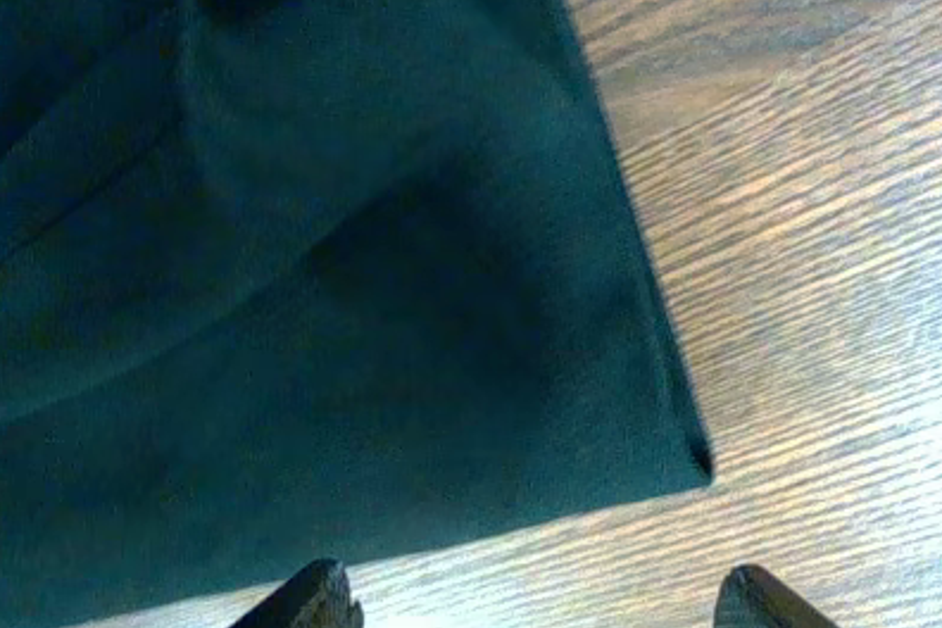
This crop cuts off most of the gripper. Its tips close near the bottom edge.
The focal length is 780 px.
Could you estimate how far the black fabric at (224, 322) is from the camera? 18.4 centimeters
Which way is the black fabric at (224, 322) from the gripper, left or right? left
